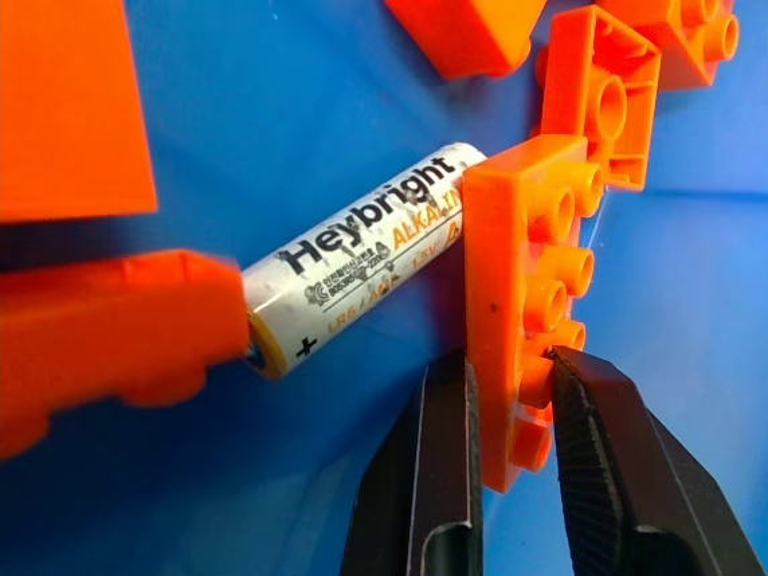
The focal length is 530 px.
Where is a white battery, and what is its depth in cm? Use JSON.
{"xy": [309, 289], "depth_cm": 7.0}
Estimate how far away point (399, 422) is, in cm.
7.6
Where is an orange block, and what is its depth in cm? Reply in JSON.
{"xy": [526, 198], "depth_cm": 8.1}
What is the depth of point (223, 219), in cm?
7.1
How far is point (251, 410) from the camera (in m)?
0.079
